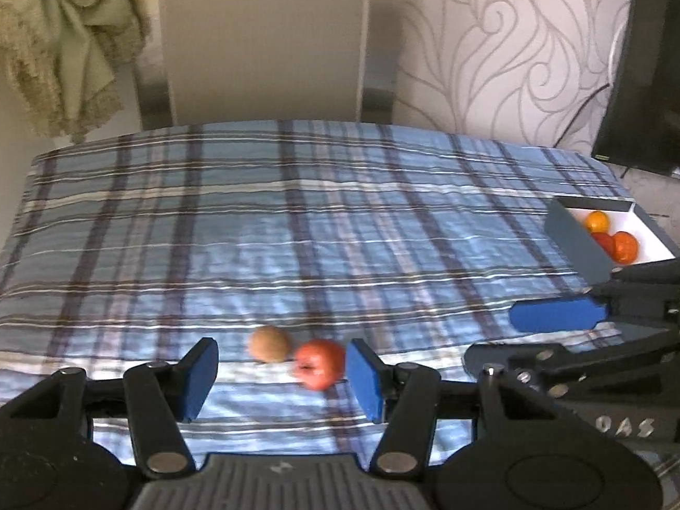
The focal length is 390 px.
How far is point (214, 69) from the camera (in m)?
0.509
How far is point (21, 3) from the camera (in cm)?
26.6
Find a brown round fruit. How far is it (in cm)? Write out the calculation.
Pixel: (269, 344)
Endpoints: (248, 344), (292, 344)
Apparent size = 292 - 248 = 44 px
True size: about 2.7 cm
Distance = focal length * true size / apparent size = 390 * 2.7 / 44 = 23.9 cm
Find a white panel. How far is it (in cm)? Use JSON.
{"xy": [263, 24], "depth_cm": 47.0}
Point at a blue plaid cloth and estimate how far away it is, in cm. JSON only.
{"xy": [263, 222], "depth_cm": 35.4}
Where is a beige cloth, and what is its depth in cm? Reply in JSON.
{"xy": [50, 35], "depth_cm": 31.8}
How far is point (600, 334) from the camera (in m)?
0.244
